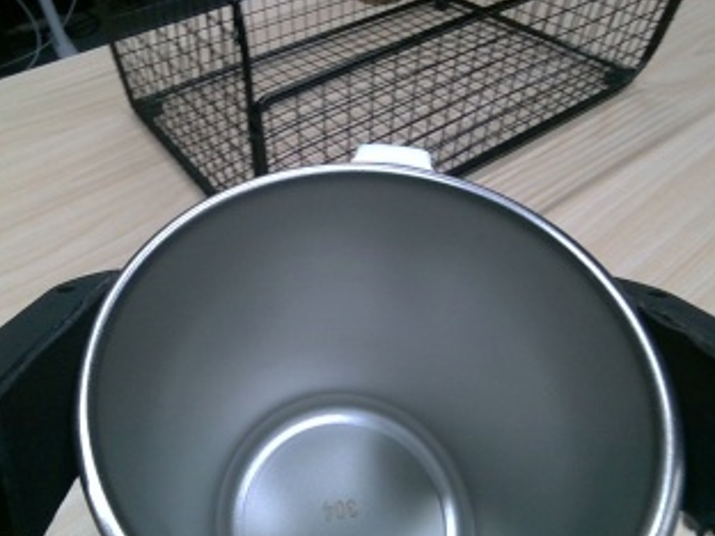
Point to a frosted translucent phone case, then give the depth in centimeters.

Frosted translucent phone case not visible

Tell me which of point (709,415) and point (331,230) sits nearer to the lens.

Point (709,415)

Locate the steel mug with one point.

(379,363)

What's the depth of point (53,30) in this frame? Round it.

165 cm

